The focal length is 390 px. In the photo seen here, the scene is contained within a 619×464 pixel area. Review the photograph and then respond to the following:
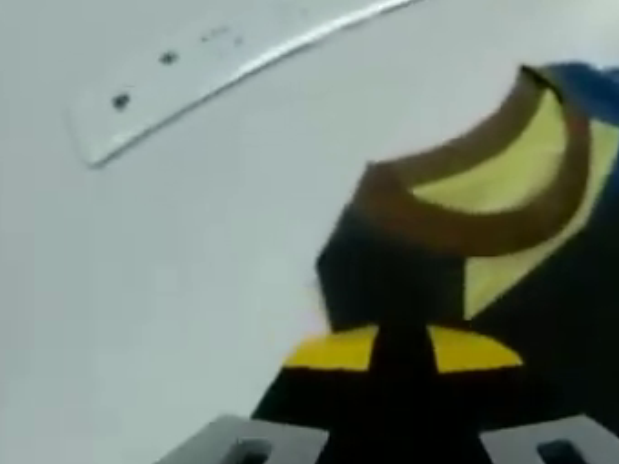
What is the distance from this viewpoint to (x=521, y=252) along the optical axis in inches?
5.53

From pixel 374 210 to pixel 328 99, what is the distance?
64mm

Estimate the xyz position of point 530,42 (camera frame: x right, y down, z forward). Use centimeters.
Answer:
(14.1, -12.1, 19.9)

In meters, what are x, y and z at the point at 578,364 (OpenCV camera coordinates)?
(0.096, 0.056, 0.115)

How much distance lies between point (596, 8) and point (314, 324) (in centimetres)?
34.3

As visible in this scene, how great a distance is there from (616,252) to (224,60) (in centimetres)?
21.7

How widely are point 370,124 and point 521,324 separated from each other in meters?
0.109

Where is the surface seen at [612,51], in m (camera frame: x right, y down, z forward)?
(0.224, -0.131, 0.201)

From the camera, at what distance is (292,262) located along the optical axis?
146mm

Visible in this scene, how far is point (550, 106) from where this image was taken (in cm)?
16.9

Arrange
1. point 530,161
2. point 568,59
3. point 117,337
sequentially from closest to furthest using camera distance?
point 117,337, point 530,161, point 568,59

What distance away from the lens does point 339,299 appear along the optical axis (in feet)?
0.447

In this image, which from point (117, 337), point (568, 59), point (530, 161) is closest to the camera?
point (117, 337)

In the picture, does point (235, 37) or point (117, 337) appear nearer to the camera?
point (117, 337)

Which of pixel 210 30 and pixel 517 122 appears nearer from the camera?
pixel 517 122

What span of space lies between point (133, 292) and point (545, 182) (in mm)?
183

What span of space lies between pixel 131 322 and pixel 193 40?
15.1 cm

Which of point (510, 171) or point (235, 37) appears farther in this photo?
point (235, 37)

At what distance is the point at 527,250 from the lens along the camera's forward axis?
141 millimetres

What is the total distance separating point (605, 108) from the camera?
0.171m

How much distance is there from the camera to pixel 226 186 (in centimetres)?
15.9

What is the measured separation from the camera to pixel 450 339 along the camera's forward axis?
9.6cm

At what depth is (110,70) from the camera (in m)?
0.187
